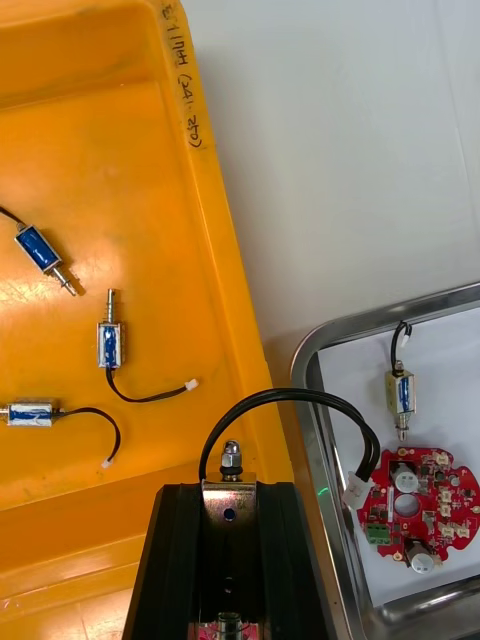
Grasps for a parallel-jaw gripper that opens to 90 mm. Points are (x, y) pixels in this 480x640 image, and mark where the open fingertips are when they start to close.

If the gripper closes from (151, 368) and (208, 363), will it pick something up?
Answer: No

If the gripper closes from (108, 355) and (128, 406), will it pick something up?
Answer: No

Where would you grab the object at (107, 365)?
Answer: [[84, 351], [142, 345]]

